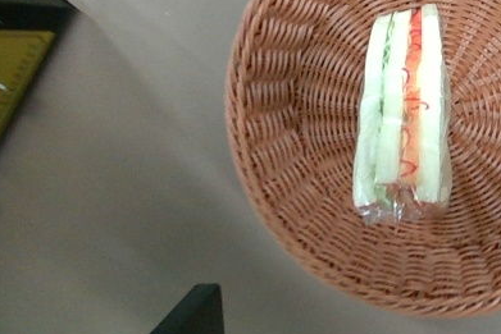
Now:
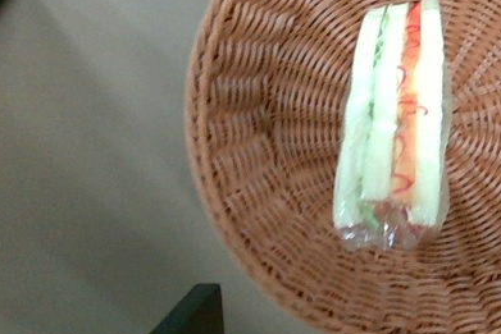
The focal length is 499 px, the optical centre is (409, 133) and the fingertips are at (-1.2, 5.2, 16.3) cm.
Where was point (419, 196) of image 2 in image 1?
[422, 178]
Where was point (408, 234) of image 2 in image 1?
[414, 210]
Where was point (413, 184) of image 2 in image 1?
[417, 169]
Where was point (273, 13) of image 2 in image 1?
[295, 25]
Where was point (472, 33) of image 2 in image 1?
[468, 33]
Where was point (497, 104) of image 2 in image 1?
[494, 94]
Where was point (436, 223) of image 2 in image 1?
[437, 200]
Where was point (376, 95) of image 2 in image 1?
[385, 94]
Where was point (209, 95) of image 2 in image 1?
[245, 99]
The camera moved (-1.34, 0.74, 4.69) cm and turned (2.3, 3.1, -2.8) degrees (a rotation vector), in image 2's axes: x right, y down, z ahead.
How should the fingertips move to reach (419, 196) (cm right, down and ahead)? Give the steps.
Match in image 1: (422, 178)
Lens distortion: small
Corrected for the turn = (422, 178) rotated by (-2.3, -3.1, 2.8) degrees = (392, 198)
Disparity in x = 392 - 419 = -27 px
Pixels from centre = 392 - 409 = -17 px
Depth = (focal length · move right - pixels from centre · move ahead) / disparity = (499 · (-1.34) - (-17) · 4.69) / (-27) = (-668.66 - (-79.73)) / (-27) = -588.93 / (-27) = 21.8 cm
Right of the camera = (x - centre x) · depth / focal length = (419 - 409) · 21.8 / 499 = 0.4 cm
Down from the camera = (y - centre y) · depth / focal length = (196 - 133) · 21.8 / 499 = 2.8 cm
Offset = (right, down, depth) - fingertips = (0.4, 2.8, 21.8) - (-1.2, 5.2, 16.3) = (1.6, -2.4, 5.5) cm
If I closed now, would that point be between the fingertips? no
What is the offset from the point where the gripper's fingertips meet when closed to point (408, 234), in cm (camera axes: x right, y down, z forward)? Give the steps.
Match in image 1: (414, 210)
Lens distortion: small
Corrected for the turn = (414, 210) rotated by (-2.3, -3.1, 2.8) degrees = (383, 230)
Disparity in x = 383 - 408 = -25 px
Pixels from centre = 383 - 409 = -26 px
Depth = (focal length · move right - pixels from centre · move ahead) / disparity = (499 · (-1.34) - (-26) · 4.69) / (-25) = (-668.66 - (-121.94)) / (-25) = -546.72 / (-25) = 21.9 cm
Right of the camera = (x - centre x) · depth / focal length = (408 - 409) · 21.9 / 499 = 0.0 cm
Down from the camera = (y - centre y) · depth / focal length = (234 - 133) · 21.9 / 499 = 4.4 cm
Offset = (right, down, depth) - fingertips = (0.0, 4.4, 21.9) - (-1.2, 5.2, 16.3) = (1.2, -0.8, 5.6) cm
If I closed now, would that point be between the fingertips? no
